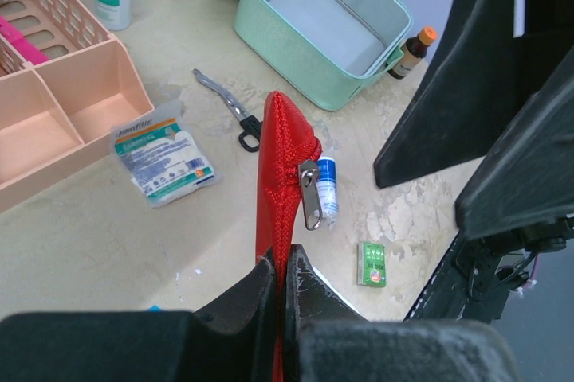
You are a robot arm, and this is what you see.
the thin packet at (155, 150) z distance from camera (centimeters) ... 39.8
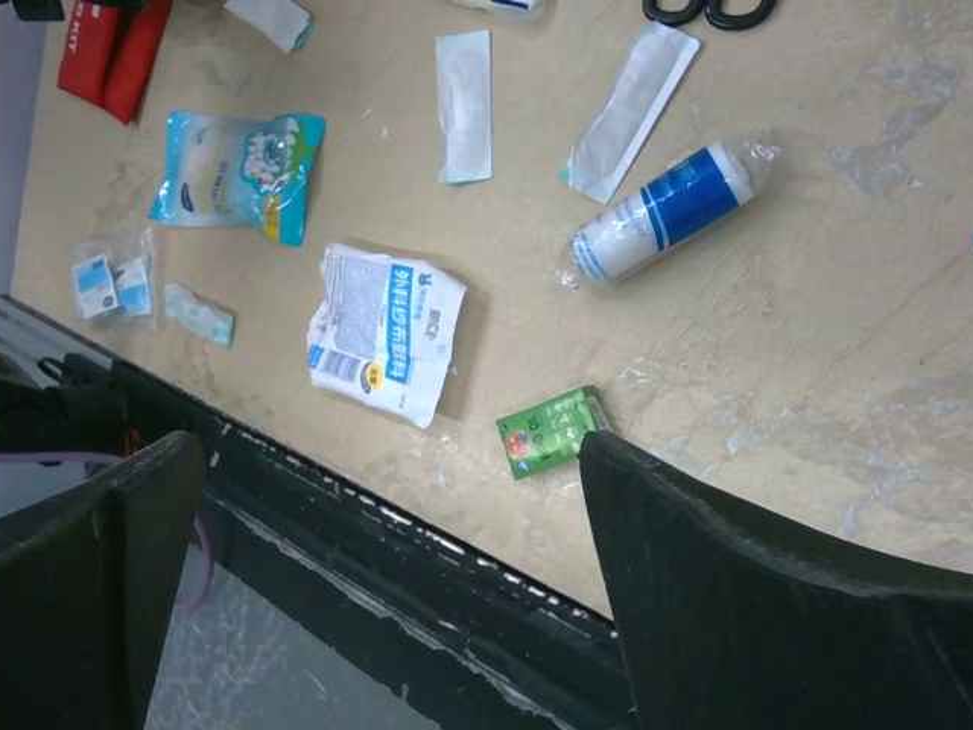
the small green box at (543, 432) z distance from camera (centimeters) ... 35.2
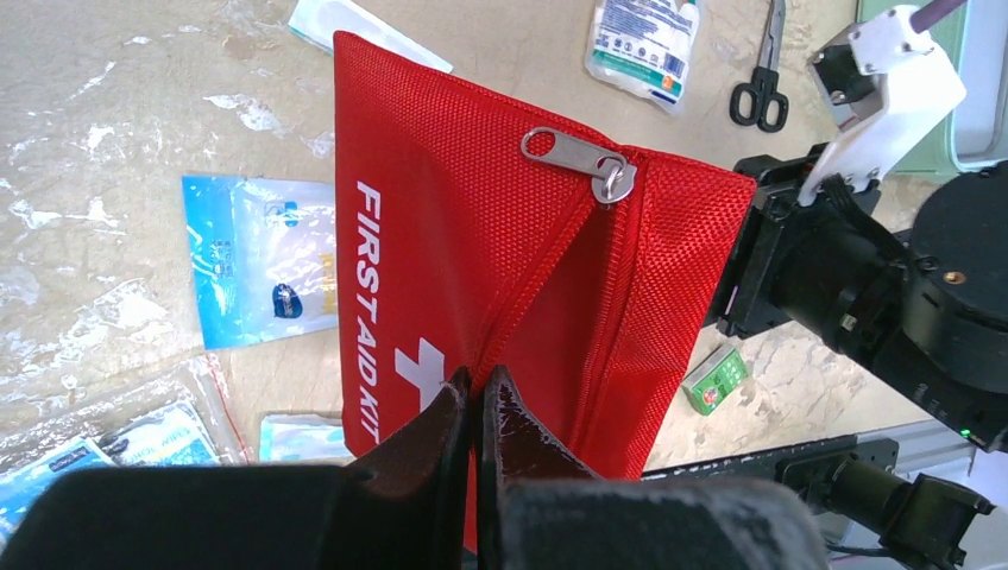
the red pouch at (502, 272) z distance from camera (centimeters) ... 12.2
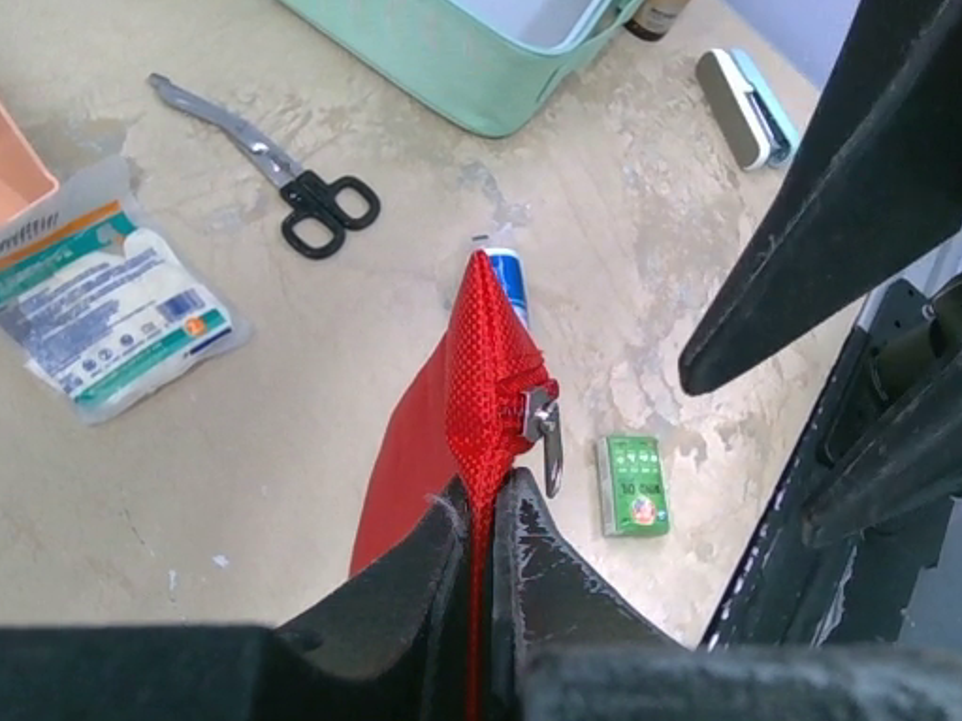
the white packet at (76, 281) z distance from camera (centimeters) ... 38.8
